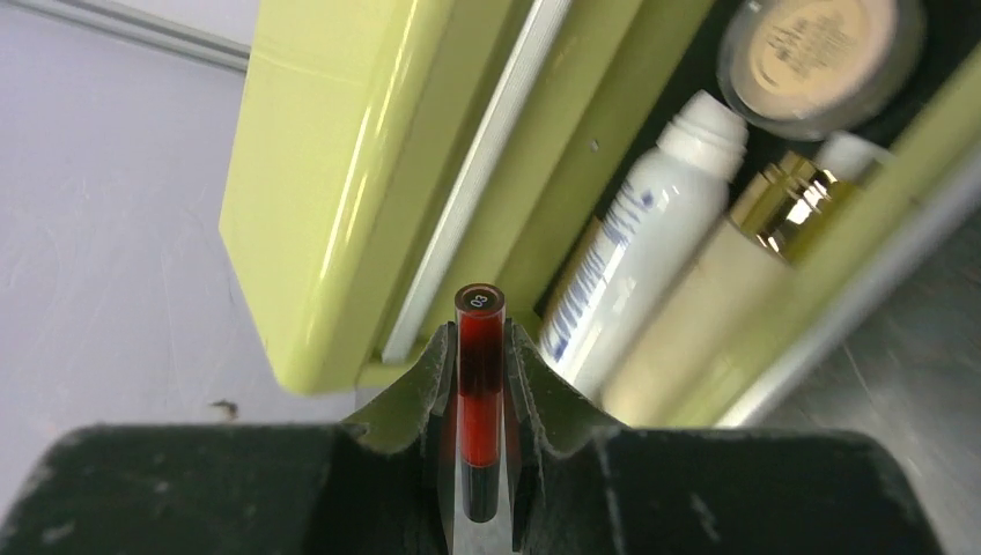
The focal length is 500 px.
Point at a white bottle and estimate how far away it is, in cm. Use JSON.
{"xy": [669, 202], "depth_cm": 20.7}
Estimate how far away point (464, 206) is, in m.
0.202
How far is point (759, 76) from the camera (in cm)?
19.4
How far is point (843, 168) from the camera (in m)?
0.167
